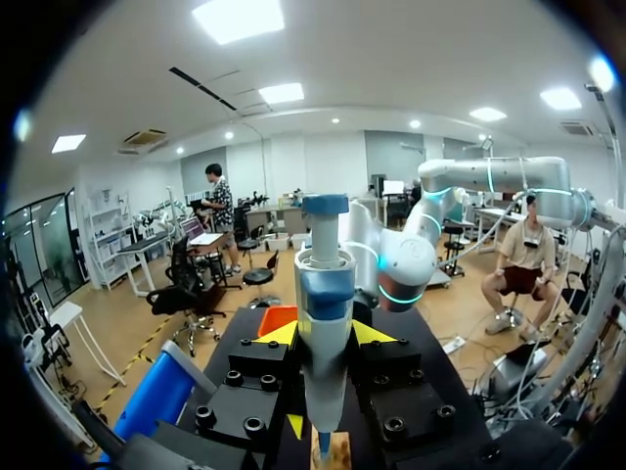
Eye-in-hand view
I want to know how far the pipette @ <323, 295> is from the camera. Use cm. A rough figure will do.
The range from the camera to the pipette @ <323, 295> is 8 cm.

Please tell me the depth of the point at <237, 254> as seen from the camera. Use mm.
Along the camera's viewing axis, the point at <237, 254> is 2859 mm out.

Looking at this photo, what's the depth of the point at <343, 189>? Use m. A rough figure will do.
In this image, the depth of the point at <343, 189> is roughly 5.10 m.

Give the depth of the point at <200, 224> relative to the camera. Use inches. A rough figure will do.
Relative to the camera, the point at <200, 224> sits at a depth of 83 in.

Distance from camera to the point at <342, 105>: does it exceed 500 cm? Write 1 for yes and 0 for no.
0

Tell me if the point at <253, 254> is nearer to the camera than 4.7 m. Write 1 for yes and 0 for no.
1

